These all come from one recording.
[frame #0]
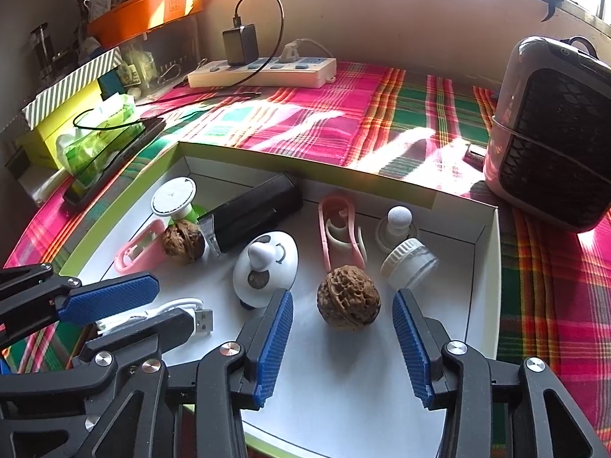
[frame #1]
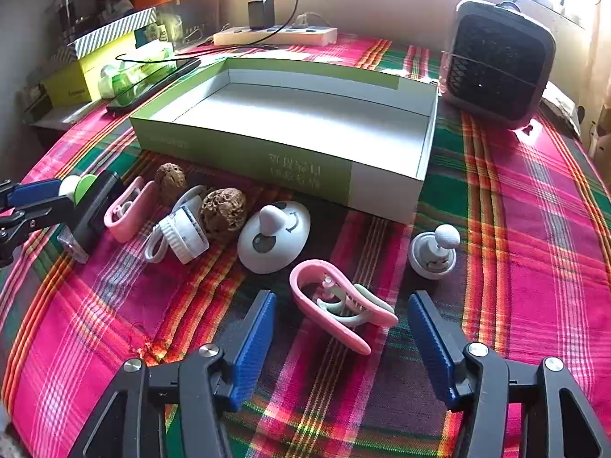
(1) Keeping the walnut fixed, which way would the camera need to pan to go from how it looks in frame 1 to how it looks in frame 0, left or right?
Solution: left
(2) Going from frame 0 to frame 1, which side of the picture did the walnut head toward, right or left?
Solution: left
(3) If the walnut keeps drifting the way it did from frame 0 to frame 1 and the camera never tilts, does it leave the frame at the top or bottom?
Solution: top
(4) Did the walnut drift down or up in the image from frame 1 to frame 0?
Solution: down
